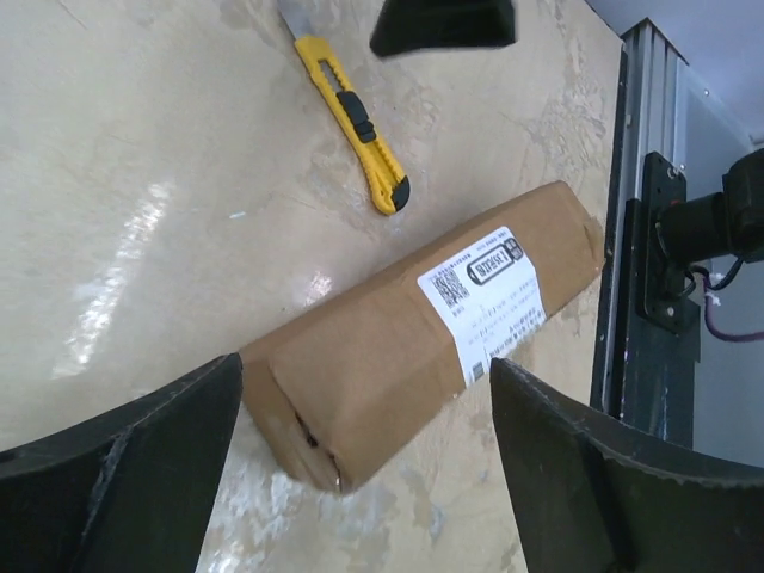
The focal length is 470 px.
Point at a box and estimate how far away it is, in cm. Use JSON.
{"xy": [343, 384], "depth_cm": 19.6}
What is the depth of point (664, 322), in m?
0.463
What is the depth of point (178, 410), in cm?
10.2
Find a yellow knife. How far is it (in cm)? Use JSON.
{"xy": [388, 182], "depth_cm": 31.9}
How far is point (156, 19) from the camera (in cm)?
26.1
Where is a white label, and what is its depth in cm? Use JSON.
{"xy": [484, 291], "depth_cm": 24.3}
